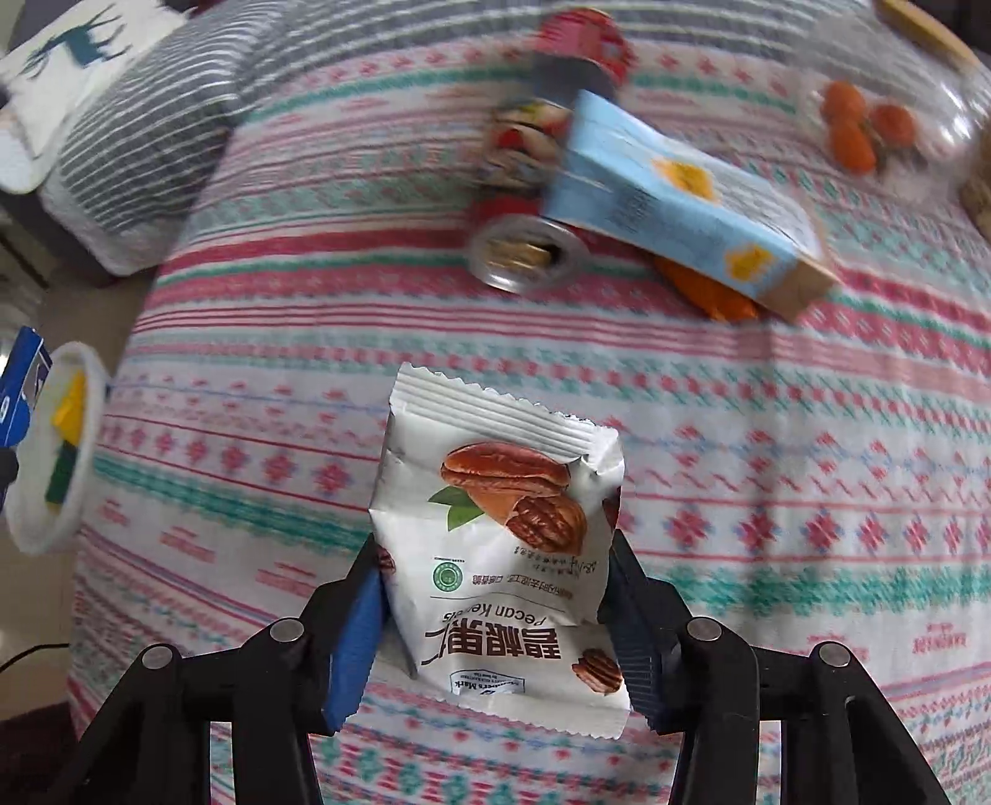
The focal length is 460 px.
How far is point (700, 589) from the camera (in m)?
0.143
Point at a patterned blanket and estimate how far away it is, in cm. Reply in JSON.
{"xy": [775, 496], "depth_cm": 14.7}
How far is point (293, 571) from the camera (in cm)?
16.7
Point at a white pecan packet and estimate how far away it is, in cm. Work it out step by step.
Pixel: (502, 533)
Edge pixels: (379, 553), (608, 548)
Size in pixels = sqrt((608 - 379)^2 + (553 - 548)^2) = 229 px
Actual size ≈ 5.2 cm
Distance = focal length * actual size / size in pixels = 460 * 5.2 / 229 = 10.4 cm
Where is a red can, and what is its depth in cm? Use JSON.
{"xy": [527, 248], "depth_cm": 17.6}
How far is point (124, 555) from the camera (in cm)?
18.1
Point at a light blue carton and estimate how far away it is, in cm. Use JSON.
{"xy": [676, 192], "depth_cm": 13.3}
